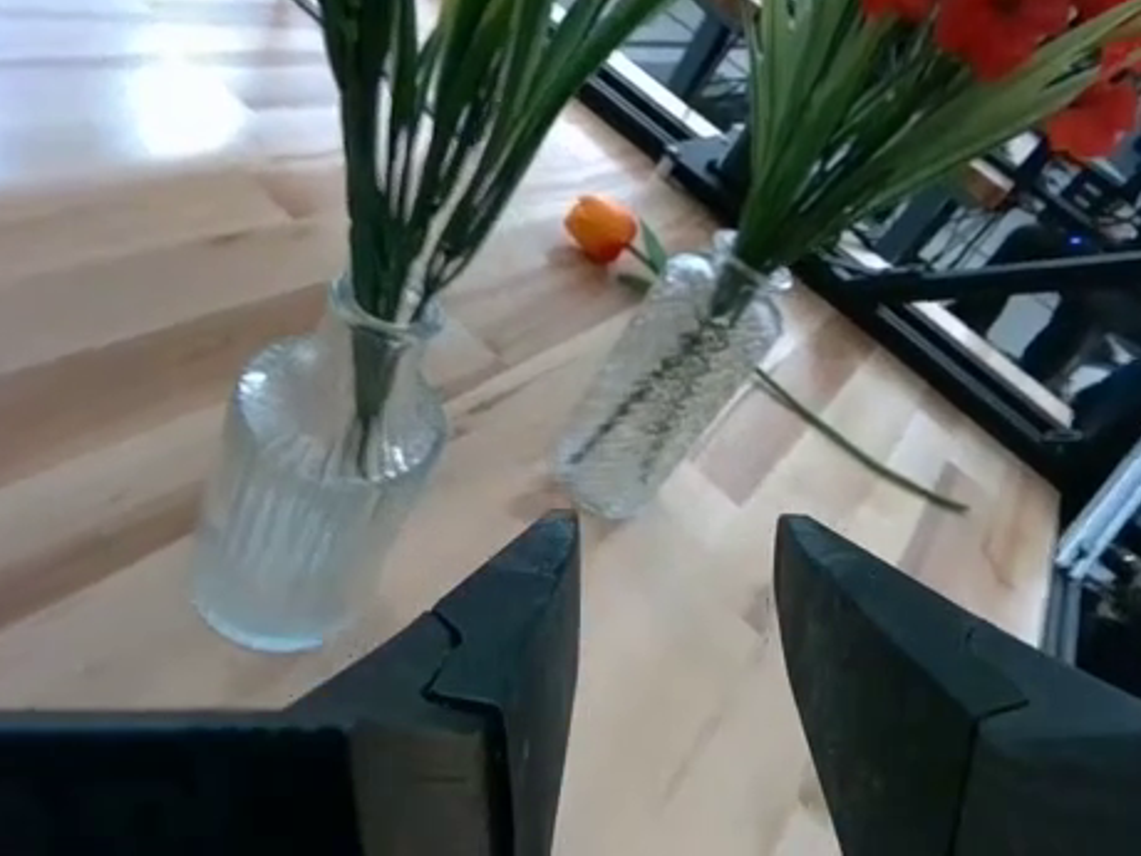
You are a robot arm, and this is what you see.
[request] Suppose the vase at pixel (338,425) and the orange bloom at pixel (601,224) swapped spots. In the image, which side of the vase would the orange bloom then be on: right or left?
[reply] Left
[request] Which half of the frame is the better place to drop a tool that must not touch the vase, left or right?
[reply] Right
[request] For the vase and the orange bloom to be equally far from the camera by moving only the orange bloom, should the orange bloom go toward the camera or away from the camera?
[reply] Toward the camera
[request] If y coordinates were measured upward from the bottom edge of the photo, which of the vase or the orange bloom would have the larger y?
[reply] The orange bloom
